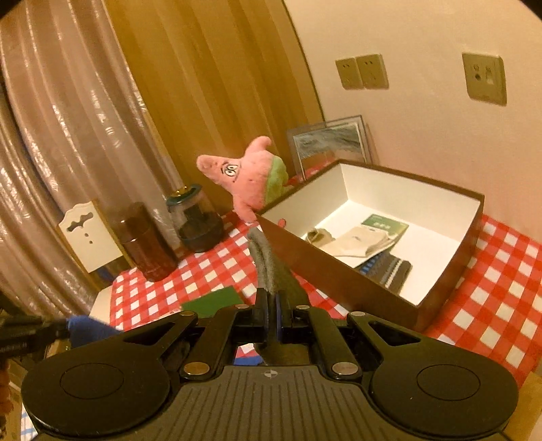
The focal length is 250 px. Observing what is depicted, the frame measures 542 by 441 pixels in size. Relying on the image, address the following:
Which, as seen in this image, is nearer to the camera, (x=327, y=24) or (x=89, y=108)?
(x=327, y=24)

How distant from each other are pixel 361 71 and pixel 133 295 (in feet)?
2.724

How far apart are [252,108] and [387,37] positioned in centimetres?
42.5

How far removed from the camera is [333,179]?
1.821 ft

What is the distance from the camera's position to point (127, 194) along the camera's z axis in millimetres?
1382

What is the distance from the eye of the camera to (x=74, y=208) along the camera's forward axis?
1112mm

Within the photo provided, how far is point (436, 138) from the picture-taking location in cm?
43.9

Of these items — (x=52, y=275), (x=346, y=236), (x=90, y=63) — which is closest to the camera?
(x=346, y=236)

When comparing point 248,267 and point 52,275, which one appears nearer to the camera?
point 248,267

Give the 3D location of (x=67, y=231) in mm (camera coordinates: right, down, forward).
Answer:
(-1174, -17, 1144)

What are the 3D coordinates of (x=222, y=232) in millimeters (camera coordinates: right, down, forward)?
(-122, -5, 667)

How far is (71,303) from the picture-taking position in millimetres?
1412

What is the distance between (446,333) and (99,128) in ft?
5.467

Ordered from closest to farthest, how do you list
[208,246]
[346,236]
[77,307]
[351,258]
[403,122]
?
[351,258], [346,236], [403,122], [208,246], [77,307]

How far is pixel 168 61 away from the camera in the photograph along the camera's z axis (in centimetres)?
51.3

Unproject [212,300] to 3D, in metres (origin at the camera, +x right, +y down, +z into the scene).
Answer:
(-0.102, 0.120, 0.447)

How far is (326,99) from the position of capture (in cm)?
70.9

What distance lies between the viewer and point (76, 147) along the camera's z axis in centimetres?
107.2

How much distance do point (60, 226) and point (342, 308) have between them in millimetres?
1540

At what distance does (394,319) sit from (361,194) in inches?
13.86

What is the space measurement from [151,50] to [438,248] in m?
0.801

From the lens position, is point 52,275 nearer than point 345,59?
No

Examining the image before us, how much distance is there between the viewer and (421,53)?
0.338 meters
